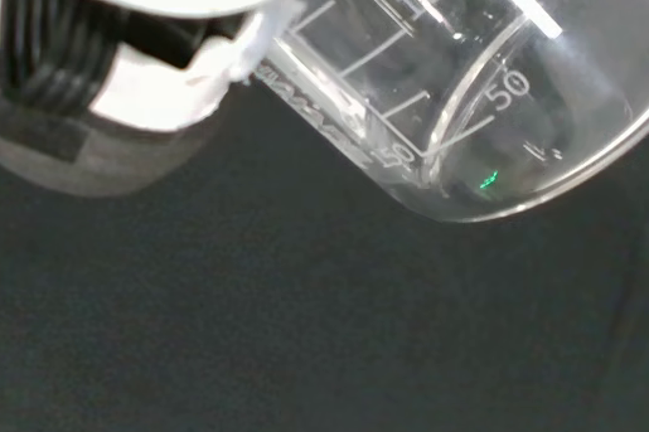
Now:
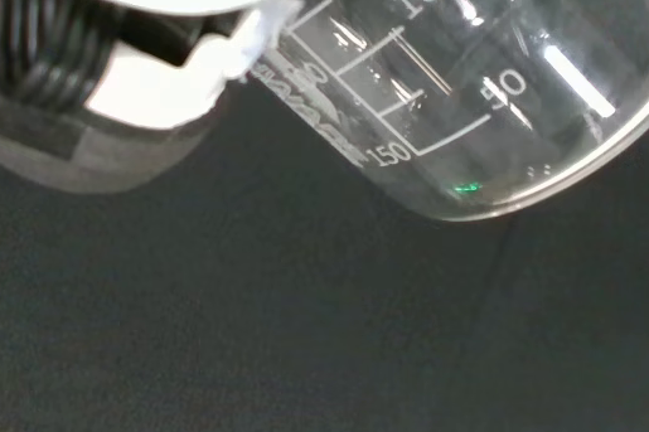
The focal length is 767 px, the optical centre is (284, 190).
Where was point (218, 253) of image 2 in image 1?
[279, 338]
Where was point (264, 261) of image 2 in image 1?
[331, 347]
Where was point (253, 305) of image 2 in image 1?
[322, 397]
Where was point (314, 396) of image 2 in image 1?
out of view
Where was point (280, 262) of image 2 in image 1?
[350, 348]
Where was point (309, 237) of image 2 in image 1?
[381, 320]
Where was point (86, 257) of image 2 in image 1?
[135, 343]
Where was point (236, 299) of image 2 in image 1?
[301, 390]
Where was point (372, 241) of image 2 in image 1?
[455, 324]
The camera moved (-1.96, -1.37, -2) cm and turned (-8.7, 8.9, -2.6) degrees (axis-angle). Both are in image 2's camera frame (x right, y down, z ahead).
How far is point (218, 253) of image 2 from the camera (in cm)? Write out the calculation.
Match in image 1: (279, 338)
Lens distortion: small
Corrected for the turn = (279, 338) rotated by (8.7, -8.9, 2.6) degrees = (156, 218)
Shift in x = 156 - 218 = -62 px
Pixels from centre = 156 - 284 = -128 px
Depth = (focal length * move right - pixels from centre * move ahead) / shift = (767 * (-1.96) - (-128) * (-2)) / (-62) = (-1503.32 - 256) / (-62) = -1759.32 / (-62) = 28.4 cm
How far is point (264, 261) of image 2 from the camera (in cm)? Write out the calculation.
Match in image 1: (331, 347)
Lens distortion: small
Corrected for the turn = (331, 347) rotated by (8.7, -8.9, 2.6) degrees = (207, 228)
Shift in x = 207 - 264 = -57 px
Pixels from centre = 207 - 284 = -77 px
Depth = (focal length * move right - pixels from centre * move ahead) / shift = (767 * (-1.96) - (-77) * (-2)) / (-57) = (-1503.32 - 154) / (-57) = -1657.32 / (-57) = 29.1 cm
